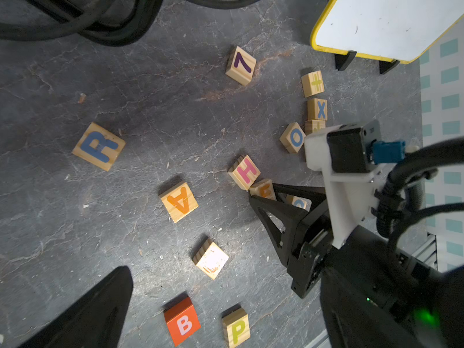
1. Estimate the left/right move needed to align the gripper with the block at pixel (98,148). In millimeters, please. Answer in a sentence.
The side-to-side move that centers the gripper on the block at pixel (98,148) is 107 millimeters to the left.
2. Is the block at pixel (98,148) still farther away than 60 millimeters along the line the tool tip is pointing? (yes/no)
Yes
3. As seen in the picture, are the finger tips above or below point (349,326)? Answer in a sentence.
The finger tips appear above point (349,326) in the picture.
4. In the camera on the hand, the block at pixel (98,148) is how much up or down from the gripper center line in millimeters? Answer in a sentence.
To bring the jaws onto the block at pixel (98,148) vertically in the wrist view, the gripper should travel 28 millimeters up.
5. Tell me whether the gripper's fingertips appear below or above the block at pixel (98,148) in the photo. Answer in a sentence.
The gripper's fingertips appear below the block at pixel (98,148) in the photo.
